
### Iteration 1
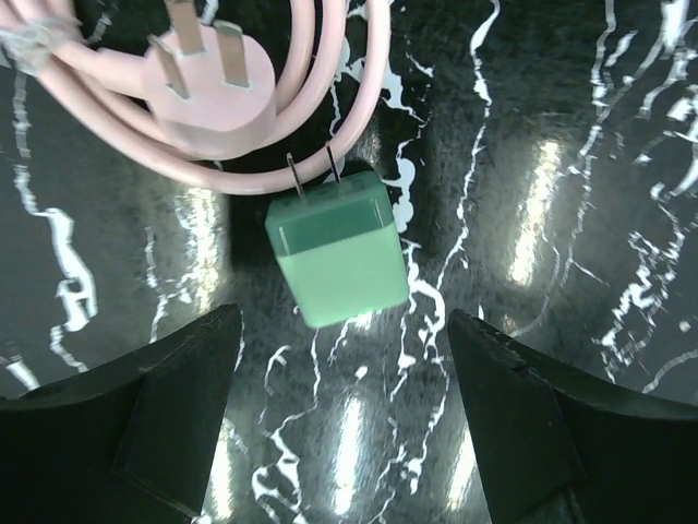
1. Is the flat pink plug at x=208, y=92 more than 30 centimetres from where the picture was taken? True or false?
False.

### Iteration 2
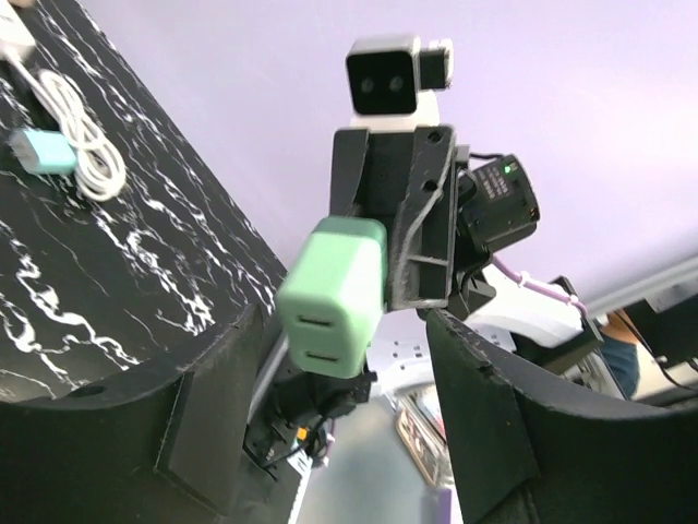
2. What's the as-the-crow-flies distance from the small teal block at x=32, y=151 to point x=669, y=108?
82.9 centimetres.

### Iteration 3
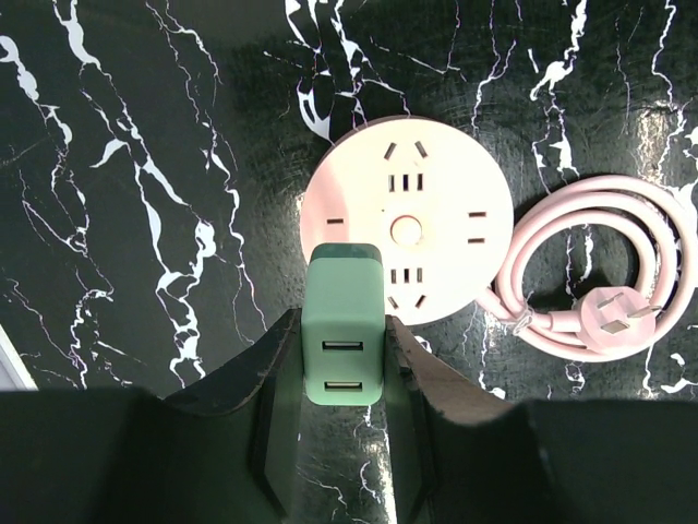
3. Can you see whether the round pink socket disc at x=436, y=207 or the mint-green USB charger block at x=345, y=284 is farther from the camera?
The round pink socket disc.
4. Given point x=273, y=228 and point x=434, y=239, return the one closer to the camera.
Point x=434, y=239.
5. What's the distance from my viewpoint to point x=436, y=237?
19.9 centimetres.

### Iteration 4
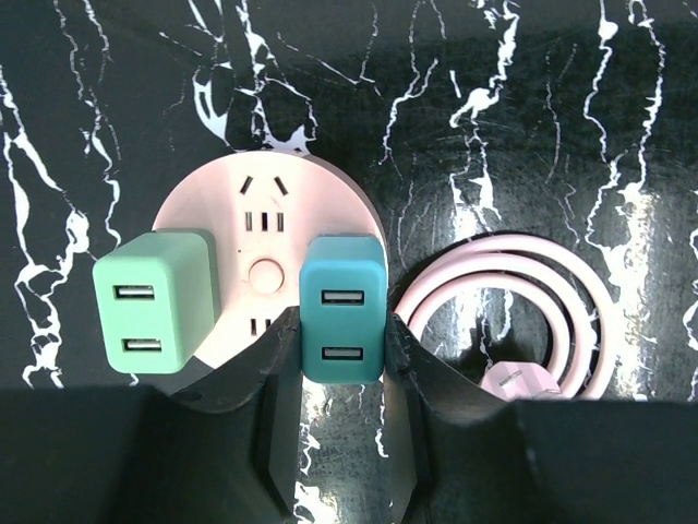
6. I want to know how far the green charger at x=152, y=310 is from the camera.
13.3 centimetres.
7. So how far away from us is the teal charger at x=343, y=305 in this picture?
12.3 centimetres.
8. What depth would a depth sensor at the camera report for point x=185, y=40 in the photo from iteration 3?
19.7 centimetres.
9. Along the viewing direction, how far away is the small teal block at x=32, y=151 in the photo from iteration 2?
43.0 centimetres.
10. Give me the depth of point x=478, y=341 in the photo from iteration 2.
11.0 centimetres.
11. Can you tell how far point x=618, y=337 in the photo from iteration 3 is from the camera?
21.7 centimetres.
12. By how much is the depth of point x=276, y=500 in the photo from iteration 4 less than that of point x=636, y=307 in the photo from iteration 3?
14.3 centimetres.
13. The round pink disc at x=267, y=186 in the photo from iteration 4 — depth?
15.8 centimetres.
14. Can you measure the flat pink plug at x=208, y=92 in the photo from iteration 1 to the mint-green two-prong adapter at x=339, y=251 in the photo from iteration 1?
6.0 centimetres.
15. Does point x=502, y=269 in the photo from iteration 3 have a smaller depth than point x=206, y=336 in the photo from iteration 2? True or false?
False.
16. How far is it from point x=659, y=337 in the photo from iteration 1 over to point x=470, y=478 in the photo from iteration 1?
12.0 centimetres.
